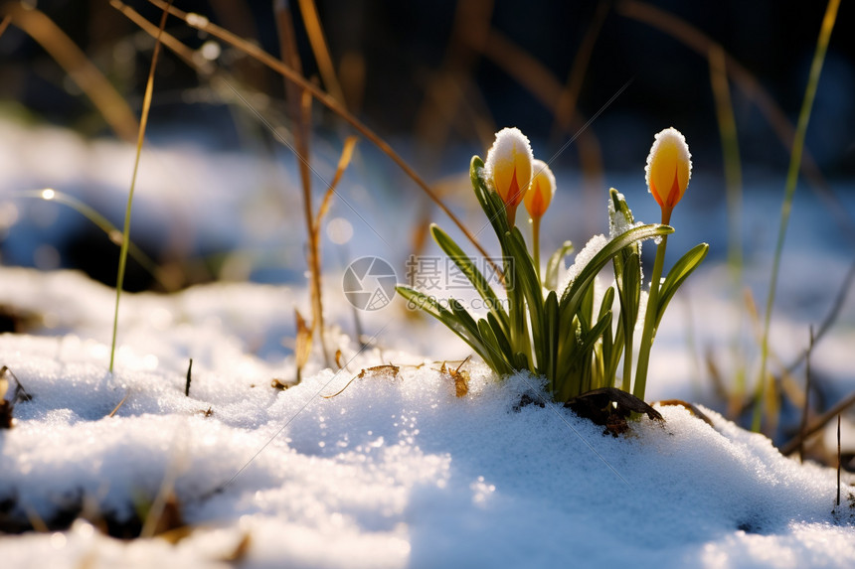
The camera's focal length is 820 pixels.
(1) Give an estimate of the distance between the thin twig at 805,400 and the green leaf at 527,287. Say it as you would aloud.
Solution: eleven centimetres
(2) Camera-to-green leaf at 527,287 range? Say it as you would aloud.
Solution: twenty-five centimetres
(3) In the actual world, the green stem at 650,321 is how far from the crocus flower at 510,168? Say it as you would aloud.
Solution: six centimetres
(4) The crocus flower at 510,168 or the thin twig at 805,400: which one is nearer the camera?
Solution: the crocus flower
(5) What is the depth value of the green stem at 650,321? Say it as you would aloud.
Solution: twenty-five centimetres
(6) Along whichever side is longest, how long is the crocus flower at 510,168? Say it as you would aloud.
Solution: three centimetres
